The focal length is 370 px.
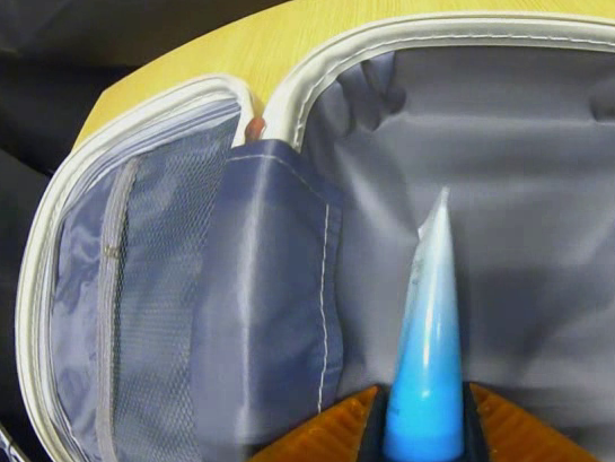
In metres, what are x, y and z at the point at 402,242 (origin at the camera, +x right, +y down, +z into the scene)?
(0.043, 0.006, 0.161)

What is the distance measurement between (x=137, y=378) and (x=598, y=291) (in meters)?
0.244

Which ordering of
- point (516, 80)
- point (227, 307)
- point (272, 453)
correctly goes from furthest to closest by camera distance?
point (516, 80)
point (227, 307)
point (272, 453)

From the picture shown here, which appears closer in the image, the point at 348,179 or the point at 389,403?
the point at 389,403

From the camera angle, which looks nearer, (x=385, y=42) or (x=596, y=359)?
(x=596, y=359)

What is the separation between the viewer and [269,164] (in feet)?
0.410

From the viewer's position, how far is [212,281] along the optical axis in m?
0.117

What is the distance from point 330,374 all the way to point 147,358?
0.110 metres

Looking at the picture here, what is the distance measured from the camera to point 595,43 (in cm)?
10.1

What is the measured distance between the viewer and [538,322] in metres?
0.123

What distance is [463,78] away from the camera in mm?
149

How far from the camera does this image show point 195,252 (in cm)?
17.7

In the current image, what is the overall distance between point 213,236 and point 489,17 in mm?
151

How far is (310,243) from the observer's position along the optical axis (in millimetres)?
138

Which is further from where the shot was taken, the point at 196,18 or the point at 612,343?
the point at 196,18

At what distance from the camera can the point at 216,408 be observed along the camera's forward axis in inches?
3.97

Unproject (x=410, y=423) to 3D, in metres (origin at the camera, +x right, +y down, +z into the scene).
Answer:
(0.031, 0.078, 0.108)

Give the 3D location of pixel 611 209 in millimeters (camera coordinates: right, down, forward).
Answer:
(136, -13, 122)

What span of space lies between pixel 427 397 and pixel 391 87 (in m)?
0.157

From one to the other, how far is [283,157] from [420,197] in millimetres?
73

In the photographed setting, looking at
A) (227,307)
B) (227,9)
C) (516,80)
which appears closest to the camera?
(227,307)

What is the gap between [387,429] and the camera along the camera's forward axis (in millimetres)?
113
